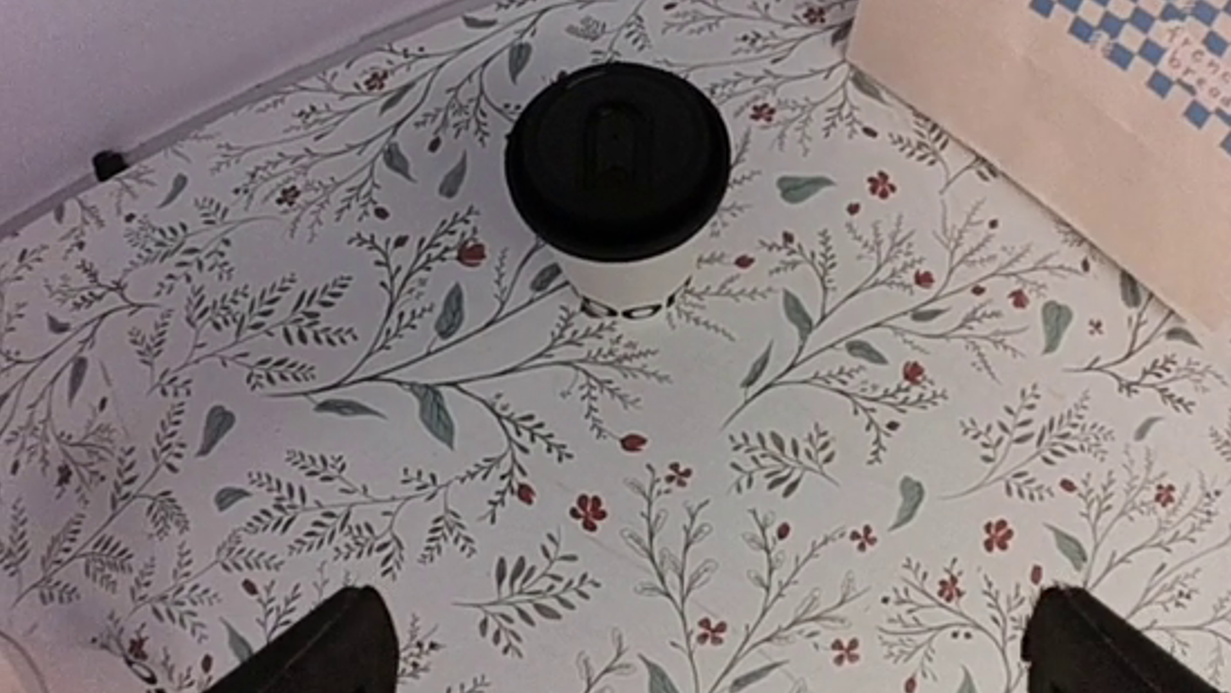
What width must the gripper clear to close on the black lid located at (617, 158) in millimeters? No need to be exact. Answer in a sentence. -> The real width of the black lid located at (617, 158) is roughly 87 mm.
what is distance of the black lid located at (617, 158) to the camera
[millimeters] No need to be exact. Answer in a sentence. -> The estimated depth of the black lid located at (617, 158) from the camera is 284 mm.
